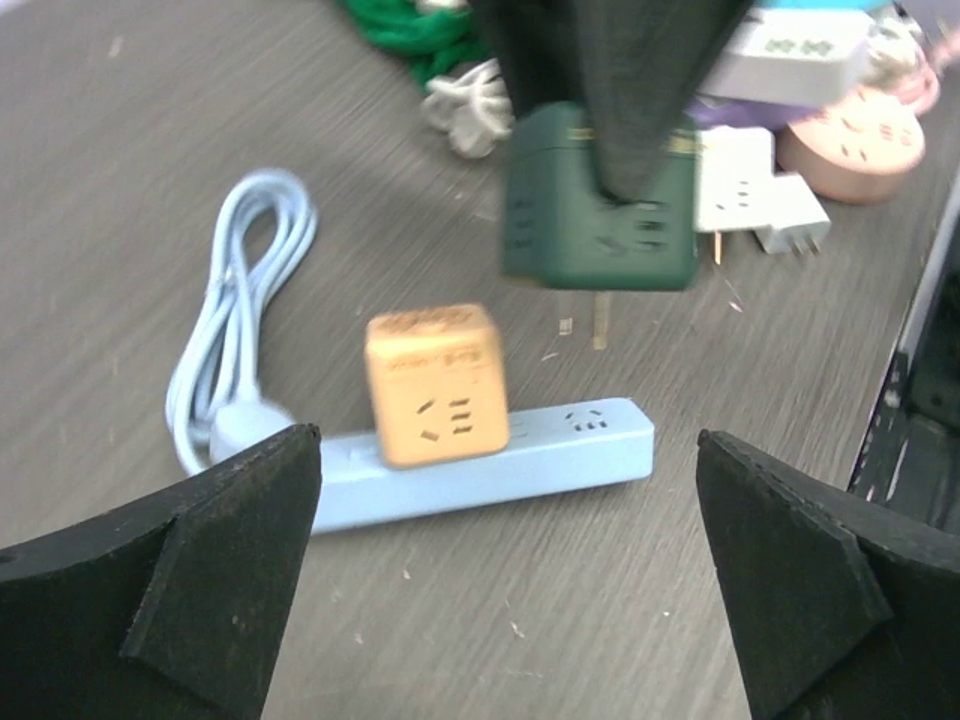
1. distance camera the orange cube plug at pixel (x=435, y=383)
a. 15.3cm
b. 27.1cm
b
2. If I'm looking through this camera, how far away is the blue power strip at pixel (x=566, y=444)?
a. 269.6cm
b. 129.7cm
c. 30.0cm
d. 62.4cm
c
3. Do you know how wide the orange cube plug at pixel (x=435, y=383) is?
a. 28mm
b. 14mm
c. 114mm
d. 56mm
d
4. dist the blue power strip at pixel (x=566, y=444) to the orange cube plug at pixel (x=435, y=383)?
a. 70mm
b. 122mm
a
